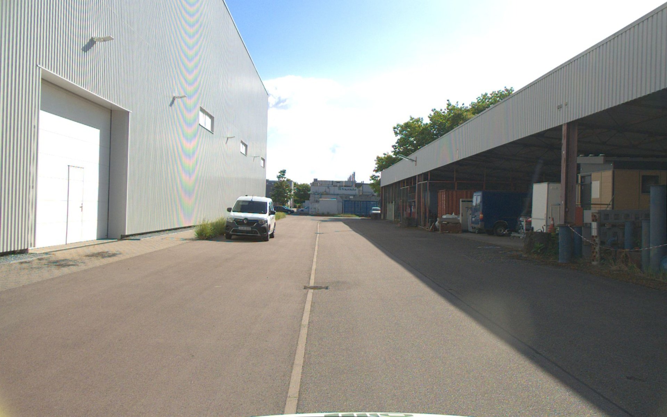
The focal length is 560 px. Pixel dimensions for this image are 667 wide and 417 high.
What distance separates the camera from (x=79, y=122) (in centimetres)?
1755

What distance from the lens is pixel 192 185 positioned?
30.0 m

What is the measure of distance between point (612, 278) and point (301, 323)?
765 centimetres

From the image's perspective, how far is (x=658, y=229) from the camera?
12.7m

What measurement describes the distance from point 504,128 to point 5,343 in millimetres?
20024

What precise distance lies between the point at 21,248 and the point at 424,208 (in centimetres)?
3070

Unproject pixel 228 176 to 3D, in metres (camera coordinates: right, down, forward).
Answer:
(-8.21, -2.03, 41.60)

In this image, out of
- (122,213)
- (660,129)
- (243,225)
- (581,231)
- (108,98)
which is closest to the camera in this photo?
(581,231)

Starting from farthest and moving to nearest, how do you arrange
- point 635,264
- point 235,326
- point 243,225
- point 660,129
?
point 660,129, point 243,225, point 635,264, point 235,326

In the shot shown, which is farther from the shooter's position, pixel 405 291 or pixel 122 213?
pixel 122 213

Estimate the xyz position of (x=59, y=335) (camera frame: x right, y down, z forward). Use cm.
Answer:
(-311, 138, 623)

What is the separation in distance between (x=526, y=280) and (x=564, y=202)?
6174mm

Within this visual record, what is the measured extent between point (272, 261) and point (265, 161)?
53.4 metres

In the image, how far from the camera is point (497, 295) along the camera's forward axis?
983 cm

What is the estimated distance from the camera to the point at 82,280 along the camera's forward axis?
33.9 ft

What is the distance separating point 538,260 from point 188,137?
19.4 meters

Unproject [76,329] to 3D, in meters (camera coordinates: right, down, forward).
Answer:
(-3.07, 1.39, 6.58)

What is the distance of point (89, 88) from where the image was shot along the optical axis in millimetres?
16649

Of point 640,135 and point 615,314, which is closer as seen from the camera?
point 615,314

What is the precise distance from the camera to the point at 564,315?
7.90 metres

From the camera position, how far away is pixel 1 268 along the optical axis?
1111 cm

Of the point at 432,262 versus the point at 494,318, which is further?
the point at 432,262

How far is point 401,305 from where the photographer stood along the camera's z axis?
8.99 m
